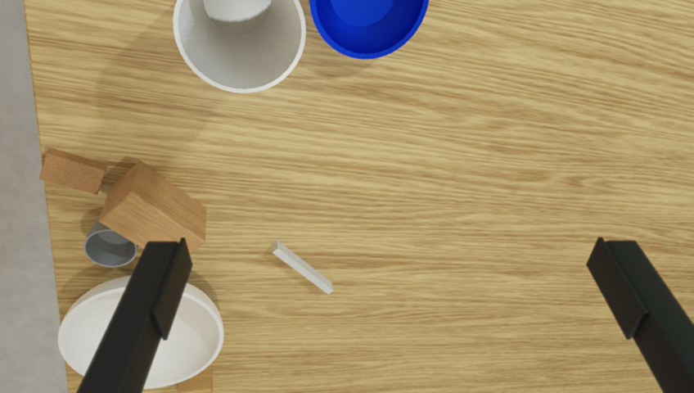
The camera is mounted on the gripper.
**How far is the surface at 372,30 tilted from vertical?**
44 deg

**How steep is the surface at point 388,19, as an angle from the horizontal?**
45 deg

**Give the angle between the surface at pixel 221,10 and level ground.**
0 deg

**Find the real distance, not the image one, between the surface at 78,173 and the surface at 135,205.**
72 millimeters

